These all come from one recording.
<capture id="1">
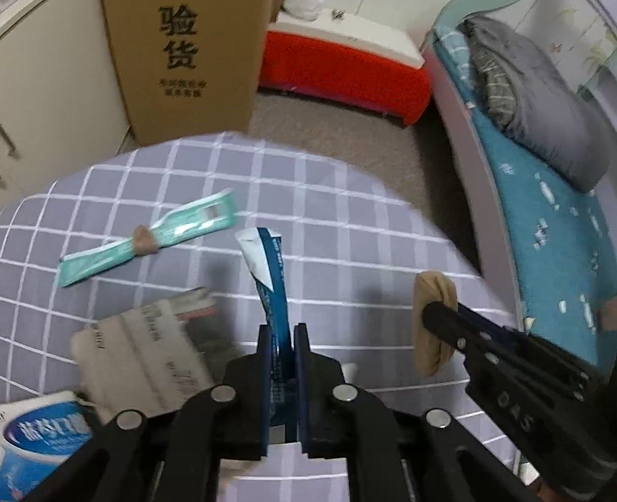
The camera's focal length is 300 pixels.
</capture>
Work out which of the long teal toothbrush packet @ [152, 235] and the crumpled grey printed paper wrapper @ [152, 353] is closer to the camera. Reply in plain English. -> The closer one is the crumpled grey printed paper wrapper.
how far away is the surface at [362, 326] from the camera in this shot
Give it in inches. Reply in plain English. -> Somewhere near 8.8 inches.
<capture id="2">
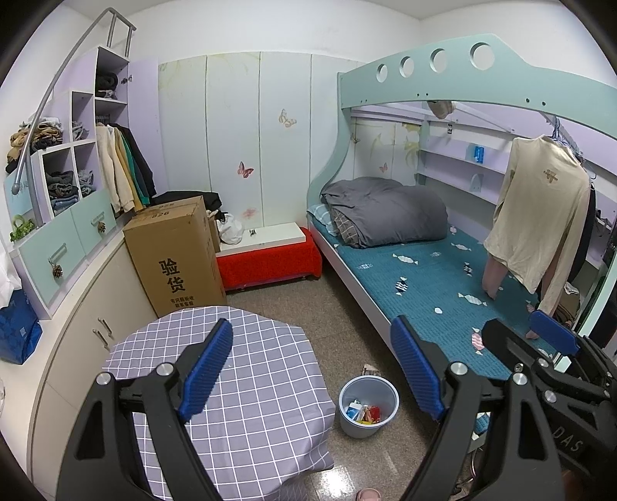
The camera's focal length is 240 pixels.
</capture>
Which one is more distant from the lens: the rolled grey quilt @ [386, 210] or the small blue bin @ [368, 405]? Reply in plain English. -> The rolled grey quilt, I'd say.
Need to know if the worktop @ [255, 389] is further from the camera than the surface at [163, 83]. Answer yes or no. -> No.
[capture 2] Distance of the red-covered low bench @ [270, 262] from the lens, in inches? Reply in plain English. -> Around 66.7 inches.
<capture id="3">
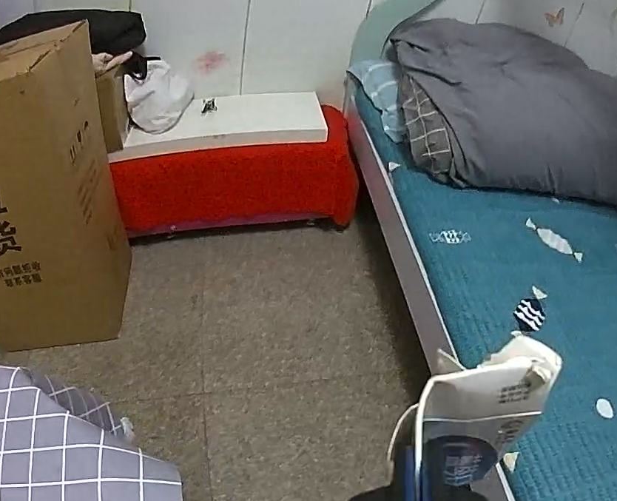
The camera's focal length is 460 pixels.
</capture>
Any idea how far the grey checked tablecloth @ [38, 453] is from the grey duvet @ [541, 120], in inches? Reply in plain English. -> Estimated: 46.5 inches.
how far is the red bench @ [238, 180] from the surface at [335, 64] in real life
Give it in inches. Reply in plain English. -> Somewhere around 21.5 inches.
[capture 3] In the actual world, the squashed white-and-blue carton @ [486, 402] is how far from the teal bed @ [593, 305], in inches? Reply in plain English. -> ~36.3 inches
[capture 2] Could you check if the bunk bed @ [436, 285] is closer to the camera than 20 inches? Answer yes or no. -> No.
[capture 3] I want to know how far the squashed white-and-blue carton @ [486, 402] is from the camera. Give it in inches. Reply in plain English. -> About 4.6 inches from the camera.
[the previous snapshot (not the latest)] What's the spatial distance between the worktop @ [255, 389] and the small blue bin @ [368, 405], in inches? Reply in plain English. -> They're about 29.9 inches apart.
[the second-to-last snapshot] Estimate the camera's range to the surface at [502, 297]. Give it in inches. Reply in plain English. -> I'd estimate 39.0 inches.
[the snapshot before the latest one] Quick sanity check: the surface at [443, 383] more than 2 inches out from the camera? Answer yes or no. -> Yes.
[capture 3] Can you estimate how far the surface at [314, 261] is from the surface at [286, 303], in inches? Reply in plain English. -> I get 7.8 inches.
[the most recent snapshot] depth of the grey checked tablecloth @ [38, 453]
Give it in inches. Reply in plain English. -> Around 12.9 inches.
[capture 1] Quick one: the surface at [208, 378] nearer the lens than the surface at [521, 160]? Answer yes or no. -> Yes.
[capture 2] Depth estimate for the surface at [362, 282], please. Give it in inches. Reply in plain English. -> The camera is 48.2 inches from the surface at [362, 282].
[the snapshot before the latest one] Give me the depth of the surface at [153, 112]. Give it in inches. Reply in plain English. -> Approximately 45.2 inches.
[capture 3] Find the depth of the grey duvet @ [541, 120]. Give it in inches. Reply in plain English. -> 39.8 inches.
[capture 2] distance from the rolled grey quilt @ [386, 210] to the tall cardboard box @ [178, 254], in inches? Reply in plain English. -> Close to 49.9 inches.
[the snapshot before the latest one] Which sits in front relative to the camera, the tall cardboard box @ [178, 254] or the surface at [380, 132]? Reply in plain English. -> It's the tall cardboard box @ [178, 254].
